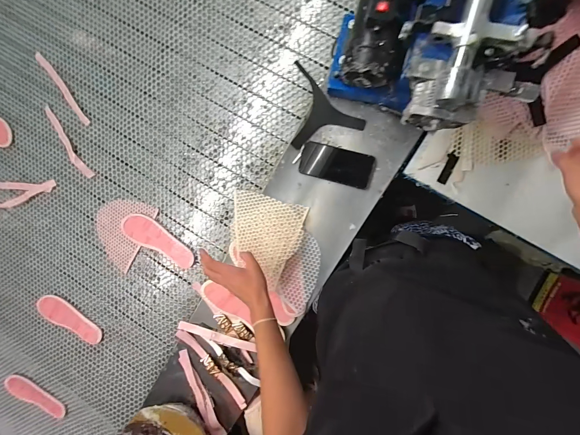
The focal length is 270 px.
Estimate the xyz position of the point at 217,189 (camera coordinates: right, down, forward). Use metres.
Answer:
(-0.192, -0.073, 0.726)

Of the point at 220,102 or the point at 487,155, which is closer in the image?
the point at 487,155

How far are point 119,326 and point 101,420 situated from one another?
0.311 meters

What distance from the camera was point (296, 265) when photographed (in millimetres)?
663

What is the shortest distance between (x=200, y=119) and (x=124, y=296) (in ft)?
1.809

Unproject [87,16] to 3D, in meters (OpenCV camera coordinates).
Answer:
(-0.540, -0.536, 0.729)

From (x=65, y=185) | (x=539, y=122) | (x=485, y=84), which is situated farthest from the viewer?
(x=65, y=185)

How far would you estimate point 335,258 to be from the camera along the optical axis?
0.654 metres

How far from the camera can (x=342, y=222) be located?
646 millimetres

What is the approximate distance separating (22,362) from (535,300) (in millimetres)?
2016

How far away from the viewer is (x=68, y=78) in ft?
2.466

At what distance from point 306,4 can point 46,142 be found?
81.2 centimetres

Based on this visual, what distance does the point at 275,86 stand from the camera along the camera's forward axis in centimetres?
67.3

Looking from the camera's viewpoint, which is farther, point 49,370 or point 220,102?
point 49,370

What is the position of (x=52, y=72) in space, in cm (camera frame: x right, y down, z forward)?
(-66.3, -40.4, 76.0)

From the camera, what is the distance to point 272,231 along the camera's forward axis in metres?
0.645

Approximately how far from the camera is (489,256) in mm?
1218

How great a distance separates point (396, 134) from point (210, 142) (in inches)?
18.08

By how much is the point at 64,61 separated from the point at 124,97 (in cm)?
19.9

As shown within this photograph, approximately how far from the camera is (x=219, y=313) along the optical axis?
2.338ft

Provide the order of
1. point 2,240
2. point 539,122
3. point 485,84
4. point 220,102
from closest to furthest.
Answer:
point 485,84 → point 539,122 → point 220,102 → point 2,240

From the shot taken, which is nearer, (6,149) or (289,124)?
(289,124)

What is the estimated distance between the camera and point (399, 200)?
4.220 feet
